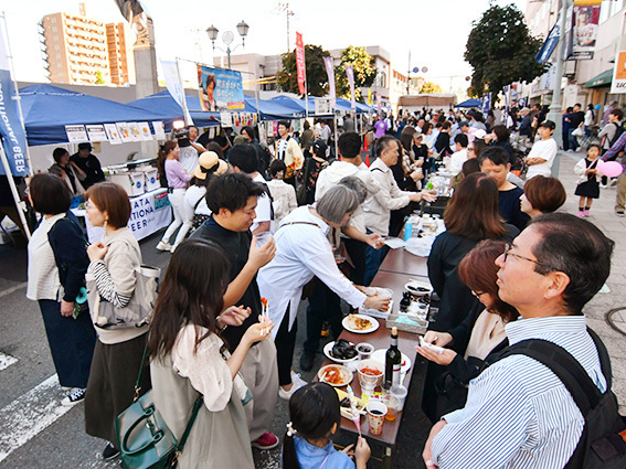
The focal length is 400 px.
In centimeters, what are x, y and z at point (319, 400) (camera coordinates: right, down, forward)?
(4, 88, 213)

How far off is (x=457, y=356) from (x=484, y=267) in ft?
1.74

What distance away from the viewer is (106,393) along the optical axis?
284 centimetres

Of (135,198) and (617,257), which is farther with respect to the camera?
(135,198)

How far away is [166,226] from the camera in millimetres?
9511

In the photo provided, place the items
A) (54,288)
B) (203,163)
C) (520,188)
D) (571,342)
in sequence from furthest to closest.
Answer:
(203,163)
(520,188)
(54,288)
(571,342)

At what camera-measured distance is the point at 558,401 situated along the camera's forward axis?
1190mm

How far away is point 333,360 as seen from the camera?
9.22 feet

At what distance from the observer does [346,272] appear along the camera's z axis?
181 inches

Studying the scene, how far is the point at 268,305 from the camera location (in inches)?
132

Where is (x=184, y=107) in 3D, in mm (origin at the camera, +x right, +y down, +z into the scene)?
(-2623, -2603, 8245)

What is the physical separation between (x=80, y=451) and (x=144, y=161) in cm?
808

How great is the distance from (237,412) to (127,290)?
1.07 meters

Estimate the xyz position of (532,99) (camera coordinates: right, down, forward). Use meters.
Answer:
(24.85, -15.23, 45.10)

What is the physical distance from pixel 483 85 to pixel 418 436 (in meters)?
32.1

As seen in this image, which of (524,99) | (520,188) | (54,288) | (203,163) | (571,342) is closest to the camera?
(571,342)

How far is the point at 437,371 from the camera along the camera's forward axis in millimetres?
2715

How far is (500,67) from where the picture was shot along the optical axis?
23299 millimetres

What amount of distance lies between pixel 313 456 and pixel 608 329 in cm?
420

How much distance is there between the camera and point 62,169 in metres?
7.56

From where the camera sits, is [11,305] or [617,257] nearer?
[11,305]

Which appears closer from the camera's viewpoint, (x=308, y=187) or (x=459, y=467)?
(x=459, y=467)

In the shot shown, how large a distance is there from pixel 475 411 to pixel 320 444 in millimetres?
1119
